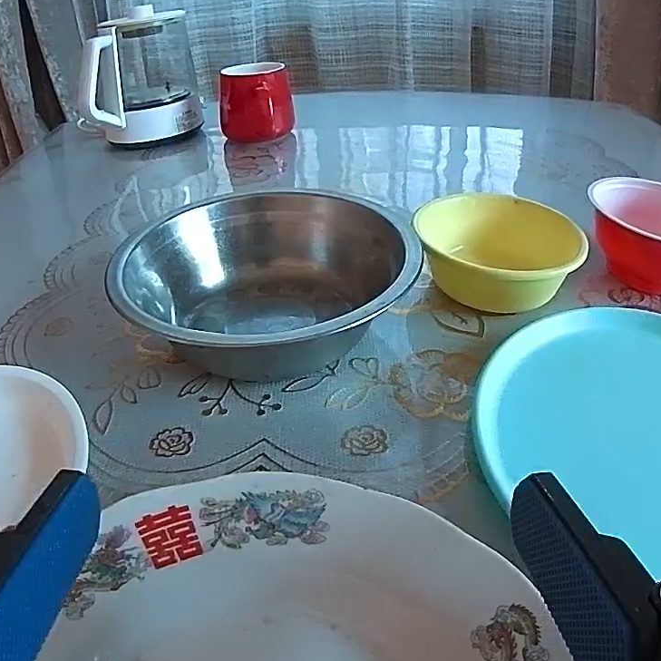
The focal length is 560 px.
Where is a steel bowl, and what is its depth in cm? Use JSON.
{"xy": [255, 284], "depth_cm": 36.9}
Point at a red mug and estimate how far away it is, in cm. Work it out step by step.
Location: (255, 100)
Endpoints: (219, 106), (292, 99)
Apparent size = sqrt((292 - 219)^2 + (106 - 99)^2) = 73 px
Actual size: about 8.5 cm
Depth = focal length * actual size / apparent size = 560 * 8.5 / 73 = 65.2 cm
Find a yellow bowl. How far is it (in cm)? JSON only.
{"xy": [471, 238], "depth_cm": 38.5}
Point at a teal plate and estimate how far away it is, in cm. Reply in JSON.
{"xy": [607, 398], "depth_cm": 26.0}
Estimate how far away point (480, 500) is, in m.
0.223
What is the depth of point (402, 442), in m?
0.255
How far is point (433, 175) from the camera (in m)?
0.529
